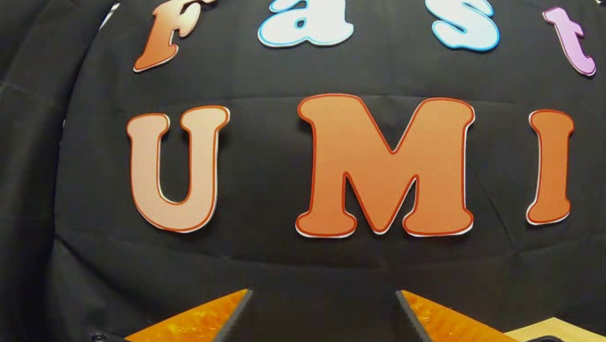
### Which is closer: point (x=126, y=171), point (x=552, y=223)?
point (x=552, y=223)

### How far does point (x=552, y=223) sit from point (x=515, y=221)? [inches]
5.5in

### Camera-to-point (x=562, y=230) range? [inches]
20.3in

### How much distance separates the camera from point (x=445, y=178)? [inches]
22.4in

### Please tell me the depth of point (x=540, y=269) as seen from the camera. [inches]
20.5in

